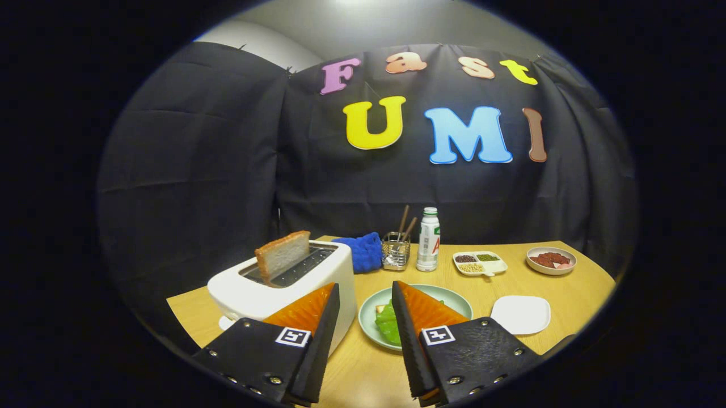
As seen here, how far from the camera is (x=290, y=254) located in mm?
229

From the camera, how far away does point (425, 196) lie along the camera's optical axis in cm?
71.6

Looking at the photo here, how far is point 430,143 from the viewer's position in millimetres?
681

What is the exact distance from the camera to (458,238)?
0.689 m

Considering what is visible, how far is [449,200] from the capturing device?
682mm

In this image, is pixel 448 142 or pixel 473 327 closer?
pixel 473 327

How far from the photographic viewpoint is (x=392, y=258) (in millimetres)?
519

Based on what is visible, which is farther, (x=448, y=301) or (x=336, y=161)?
(x=336, y=161)

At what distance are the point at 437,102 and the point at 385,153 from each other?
36.5 centimetres

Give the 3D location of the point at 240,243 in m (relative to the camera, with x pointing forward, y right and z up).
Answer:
(0.767, -0.644, -0.186)

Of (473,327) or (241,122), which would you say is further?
(241,122)

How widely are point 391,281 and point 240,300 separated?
39.4 cm

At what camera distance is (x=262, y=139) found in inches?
32.76

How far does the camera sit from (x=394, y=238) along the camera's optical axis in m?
0.589

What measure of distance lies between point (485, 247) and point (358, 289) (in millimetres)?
514

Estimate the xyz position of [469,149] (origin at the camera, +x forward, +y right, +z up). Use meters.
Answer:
(0.618, 0.398, 0.281)

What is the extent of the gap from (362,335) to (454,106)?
0.920 meters
